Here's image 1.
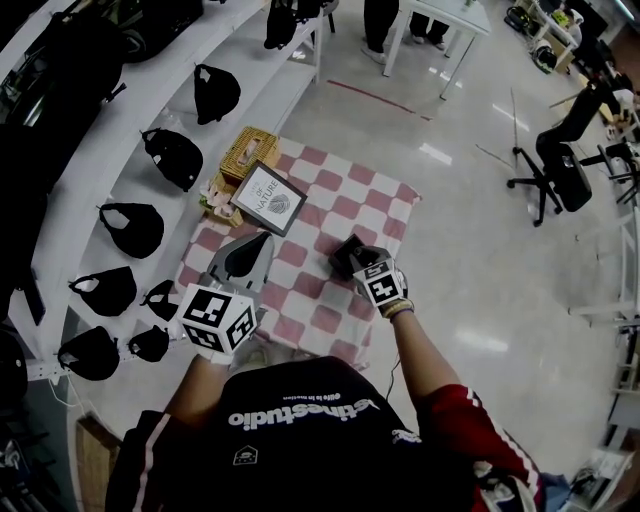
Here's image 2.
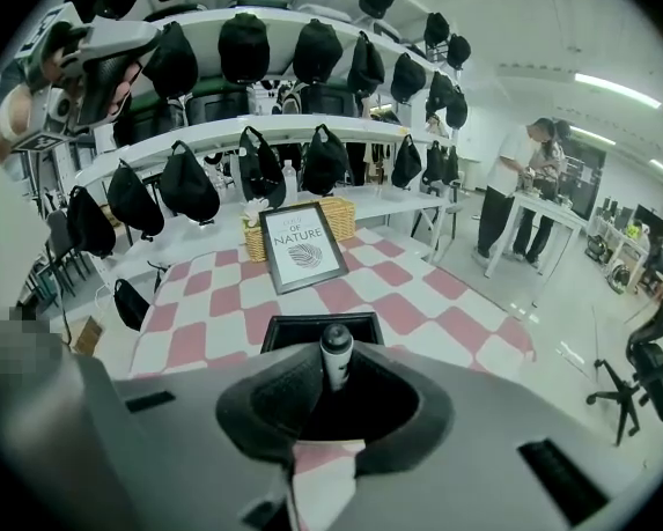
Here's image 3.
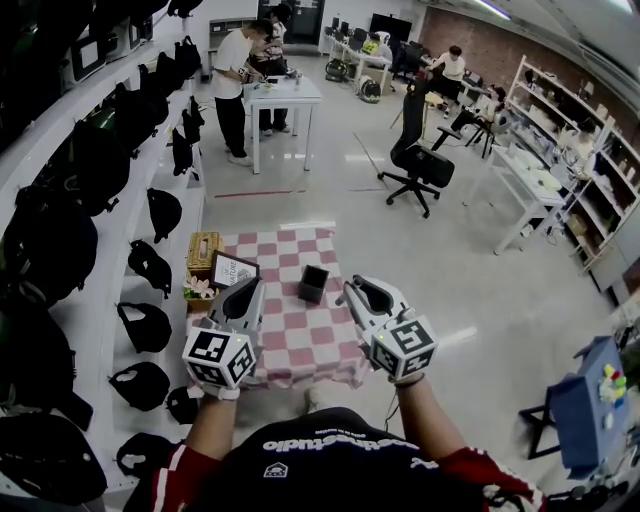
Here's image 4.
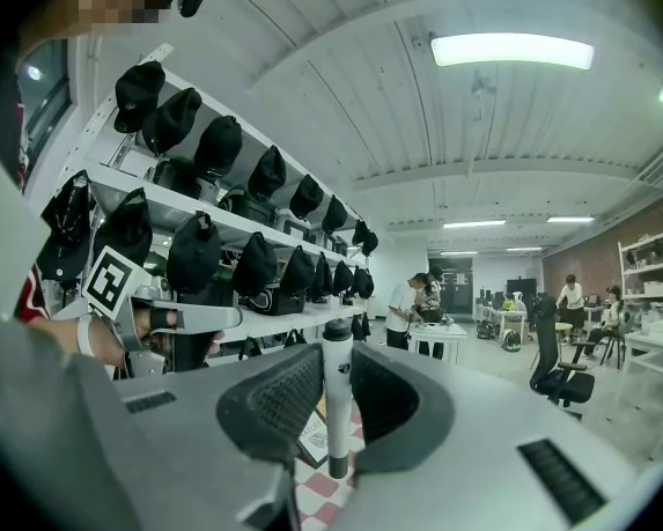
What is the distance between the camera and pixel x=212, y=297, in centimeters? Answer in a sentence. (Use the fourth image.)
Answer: Its depth is about 68.9 cm.
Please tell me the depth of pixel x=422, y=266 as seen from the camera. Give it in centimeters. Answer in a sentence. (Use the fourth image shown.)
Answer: The camera is 453.2 cm from pixel x=422, y=266.
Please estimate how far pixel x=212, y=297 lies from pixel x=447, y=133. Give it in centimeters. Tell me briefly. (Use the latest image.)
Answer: Roughly 251.3 cm in a straight line.
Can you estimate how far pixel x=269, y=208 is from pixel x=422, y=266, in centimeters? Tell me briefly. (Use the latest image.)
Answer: 465.1 cm or so.
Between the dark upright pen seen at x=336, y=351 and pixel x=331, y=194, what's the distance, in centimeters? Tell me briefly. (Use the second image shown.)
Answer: Roughly 68.1 cm.
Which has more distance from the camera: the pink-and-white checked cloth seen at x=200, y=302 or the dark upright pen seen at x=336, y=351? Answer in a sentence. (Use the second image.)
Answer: The pink-and-white checked cloth sits farther back.
